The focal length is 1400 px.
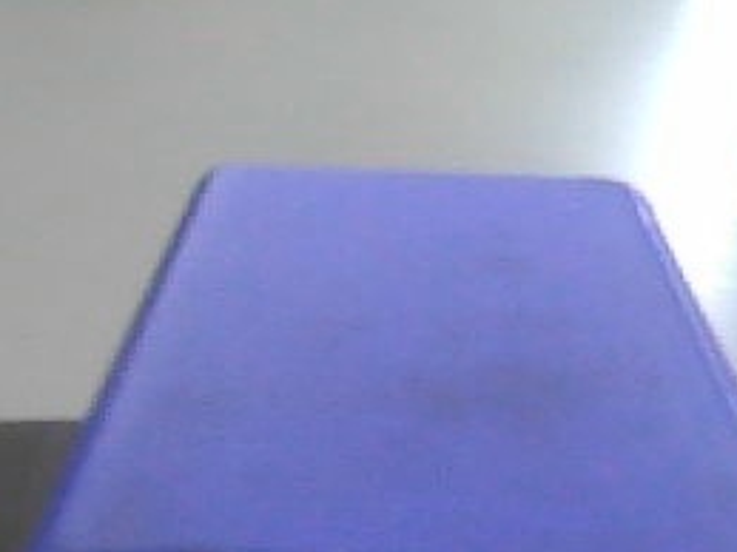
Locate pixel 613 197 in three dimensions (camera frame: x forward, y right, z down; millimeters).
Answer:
(113, 20, -6)

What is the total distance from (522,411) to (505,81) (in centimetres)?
265.9

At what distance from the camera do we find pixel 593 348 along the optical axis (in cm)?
9.1

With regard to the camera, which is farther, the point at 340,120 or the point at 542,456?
the point at 340,120

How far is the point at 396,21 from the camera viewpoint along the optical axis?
288.4cm

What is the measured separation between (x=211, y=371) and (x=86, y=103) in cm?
233.3

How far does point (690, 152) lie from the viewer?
2.552 meters

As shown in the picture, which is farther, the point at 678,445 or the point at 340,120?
the point at 340,120

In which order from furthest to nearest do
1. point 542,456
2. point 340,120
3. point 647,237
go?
point 340,120 → point 647,237 → point 542,456

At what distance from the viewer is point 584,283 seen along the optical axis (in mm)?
99

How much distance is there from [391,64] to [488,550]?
104.27 inches

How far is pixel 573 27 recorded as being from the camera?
2.999 m

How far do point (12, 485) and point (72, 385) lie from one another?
1681mm

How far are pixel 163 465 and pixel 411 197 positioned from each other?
4.1 centimetres

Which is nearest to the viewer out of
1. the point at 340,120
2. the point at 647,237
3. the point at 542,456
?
the point at 542,456

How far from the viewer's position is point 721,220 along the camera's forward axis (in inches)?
91.98

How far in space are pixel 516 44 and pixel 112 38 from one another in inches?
33.02

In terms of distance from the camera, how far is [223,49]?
262.7 cm

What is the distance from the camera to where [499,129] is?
8.267 feet

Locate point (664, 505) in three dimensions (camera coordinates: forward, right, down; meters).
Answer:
(0.076, 0.016, 0.012)

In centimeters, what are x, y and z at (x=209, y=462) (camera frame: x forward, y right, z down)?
(8.0, -0.9, 1.0)

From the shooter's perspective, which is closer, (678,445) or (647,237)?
(678,445)

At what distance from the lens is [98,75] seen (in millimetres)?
2453
